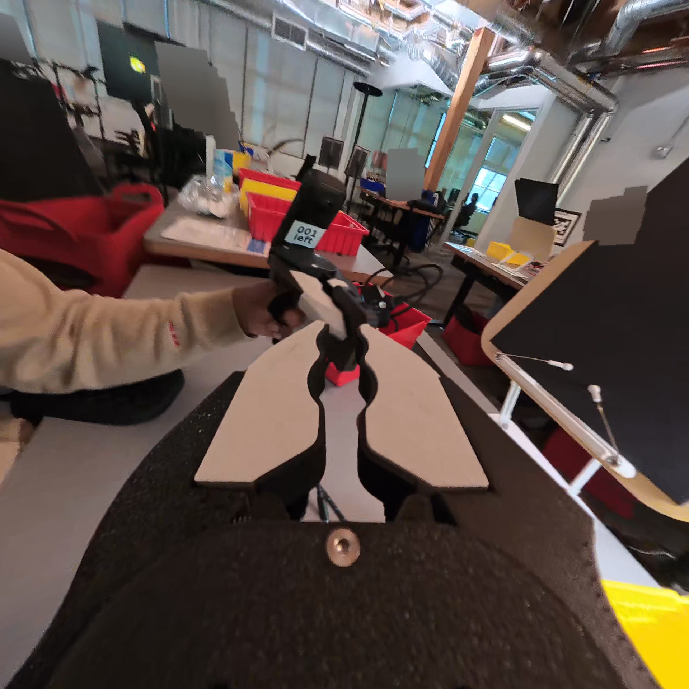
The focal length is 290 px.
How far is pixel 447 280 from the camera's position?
418.7cm

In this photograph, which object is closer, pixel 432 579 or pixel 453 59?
pixel 432 579

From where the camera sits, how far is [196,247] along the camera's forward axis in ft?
2.58

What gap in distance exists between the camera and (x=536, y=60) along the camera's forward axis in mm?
3202

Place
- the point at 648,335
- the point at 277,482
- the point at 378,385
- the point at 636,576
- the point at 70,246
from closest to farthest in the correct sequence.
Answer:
the point at 277,482
the point at 378,385
the point at 648,335
the point at 636,576
the point at 70,246

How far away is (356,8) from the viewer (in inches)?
168.83

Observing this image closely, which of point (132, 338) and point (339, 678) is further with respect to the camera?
point (132, 338)

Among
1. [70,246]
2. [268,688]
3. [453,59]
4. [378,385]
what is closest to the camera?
[268,688]

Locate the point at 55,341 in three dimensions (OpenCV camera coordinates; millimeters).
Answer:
(-333, -3, 333)

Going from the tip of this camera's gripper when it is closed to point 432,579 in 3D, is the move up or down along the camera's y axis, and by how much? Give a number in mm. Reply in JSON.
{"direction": "down", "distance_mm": 45}

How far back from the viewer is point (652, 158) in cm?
348.1

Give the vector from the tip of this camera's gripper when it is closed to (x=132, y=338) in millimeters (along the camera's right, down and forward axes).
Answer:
(-260, 1, 212)

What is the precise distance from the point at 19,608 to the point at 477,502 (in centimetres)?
38.0

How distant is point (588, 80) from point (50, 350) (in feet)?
17.93

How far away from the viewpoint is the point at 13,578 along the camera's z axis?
244mm

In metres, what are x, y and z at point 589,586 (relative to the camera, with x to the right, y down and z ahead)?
(0.041, 0.041, 0.049)

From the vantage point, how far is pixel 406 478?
65mm

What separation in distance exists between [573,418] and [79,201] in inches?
55.45

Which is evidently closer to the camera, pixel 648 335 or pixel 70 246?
pixel 648 335

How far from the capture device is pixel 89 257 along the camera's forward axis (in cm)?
72.0

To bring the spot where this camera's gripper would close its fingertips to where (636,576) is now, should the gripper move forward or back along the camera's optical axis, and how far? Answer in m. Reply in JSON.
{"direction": "forward", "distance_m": 0.246}

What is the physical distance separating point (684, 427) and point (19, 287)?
0.71m

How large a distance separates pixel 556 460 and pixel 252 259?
1.79 m

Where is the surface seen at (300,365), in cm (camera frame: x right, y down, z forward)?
(-1.5, 0.7, 9.8)

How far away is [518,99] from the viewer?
14.586 ft

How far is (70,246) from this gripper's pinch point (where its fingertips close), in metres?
0.91

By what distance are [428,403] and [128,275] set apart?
95.5 cm
